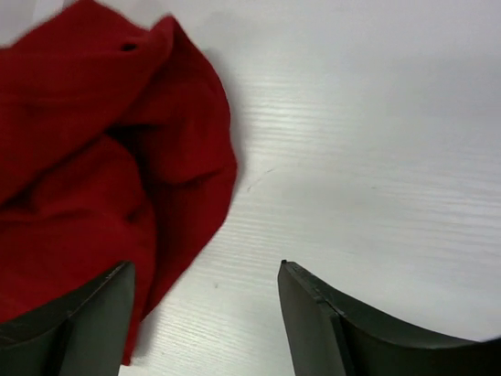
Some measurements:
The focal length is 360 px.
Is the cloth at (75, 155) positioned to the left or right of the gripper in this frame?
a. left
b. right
a
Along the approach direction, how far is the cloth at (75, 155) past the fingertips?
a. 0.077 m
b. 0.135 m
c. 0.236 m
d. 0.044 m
a
